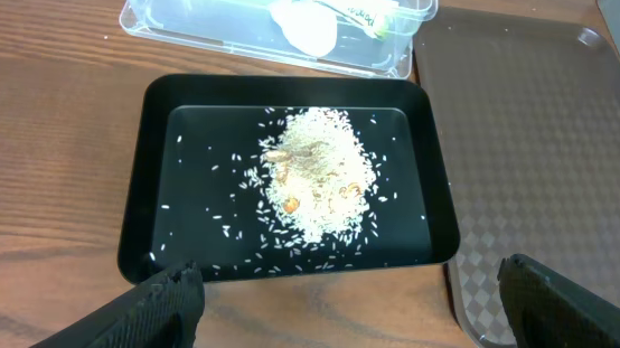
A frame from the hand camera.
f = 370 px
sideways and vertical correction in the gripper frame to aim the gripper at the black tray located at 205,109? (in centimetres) 14.5 centimetres left, 5.5 centimetres down
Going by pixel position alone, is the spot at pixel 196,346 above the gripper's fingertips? no
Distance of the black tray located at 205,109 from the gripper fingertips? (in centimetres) 31.6 centimetres
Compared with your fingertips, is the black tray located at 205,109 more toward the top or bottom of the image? top
